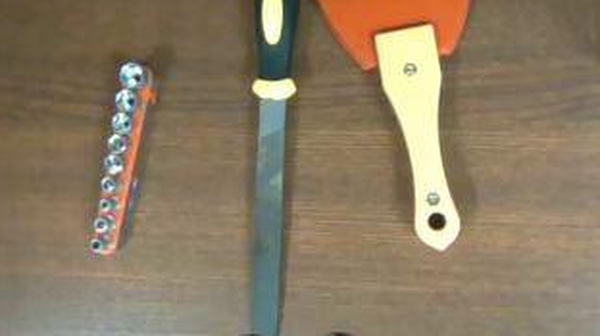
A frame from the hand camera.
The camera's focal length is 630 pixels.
From the lens, the spot at [537, 239] is about 36.1 cm away.
The spot at [270, 271] is at a depth of 38.7 cm.
The photo places the spot at [543, 50] at a depth of 36.3 cm.
